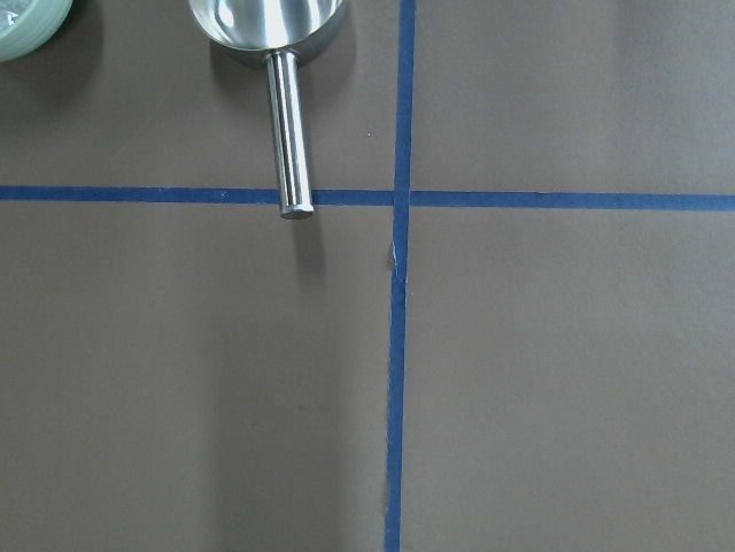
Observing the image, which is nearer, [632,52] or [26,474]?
[632,52]

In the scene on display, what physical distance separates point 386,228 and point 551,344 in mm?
129

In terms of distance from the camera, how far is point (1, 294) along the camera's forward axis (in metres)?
0.361

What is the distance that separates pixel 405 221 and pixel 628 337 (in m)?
0.158

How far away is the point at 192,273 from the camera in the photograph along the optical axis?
35.3 cm

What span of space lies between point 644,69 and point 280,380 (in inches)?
12.05

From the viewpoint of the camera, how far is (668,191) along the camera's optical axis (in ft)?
1.095

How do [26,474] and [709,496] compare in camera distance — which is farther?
[26,474]

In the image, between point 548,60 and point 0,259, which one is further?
point 0,259

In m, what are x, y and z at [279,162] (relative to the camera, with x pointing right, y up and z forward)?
(-0.050, 0.063, 0.298)

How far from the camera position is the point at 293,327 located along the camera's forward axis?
348 millimetres

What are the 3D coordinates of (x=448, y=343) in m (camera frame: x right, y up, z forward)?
(0.051, -0.044, 0.342)

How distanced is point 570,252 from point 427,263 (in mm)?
90

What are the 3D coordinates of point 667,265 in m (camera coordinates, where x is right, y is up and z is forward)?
(0.188, 0.006, 0.333)

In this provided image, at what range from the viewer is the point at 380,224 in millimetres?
345

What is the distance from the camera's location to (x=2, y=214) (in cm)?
36.2

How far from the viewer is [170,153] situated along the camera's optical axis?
354 mm

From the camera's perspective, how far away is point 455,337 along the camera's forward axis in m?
0.341

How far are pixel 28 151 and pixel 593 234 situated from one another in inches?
14.94

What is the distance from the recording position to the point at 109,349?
356 mm

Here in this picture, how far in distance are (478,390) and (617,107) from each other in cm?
20.0
